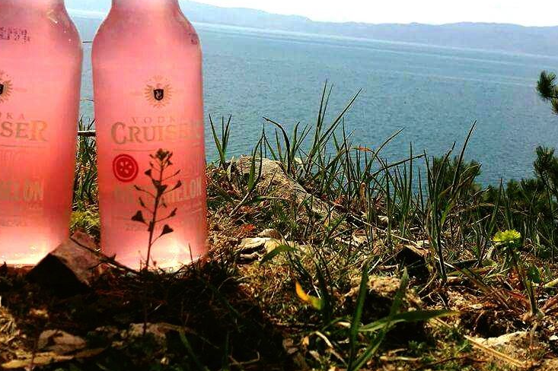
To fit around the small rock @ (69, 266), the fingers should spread 1.4 inches.
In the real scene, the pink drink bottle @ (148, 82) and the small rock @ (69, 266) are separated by 4.0 inches, point to point.
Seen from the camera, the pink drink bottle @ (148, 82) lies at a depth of 21.8 inches.
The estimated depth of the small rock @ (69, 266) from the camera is 21.0 inches.
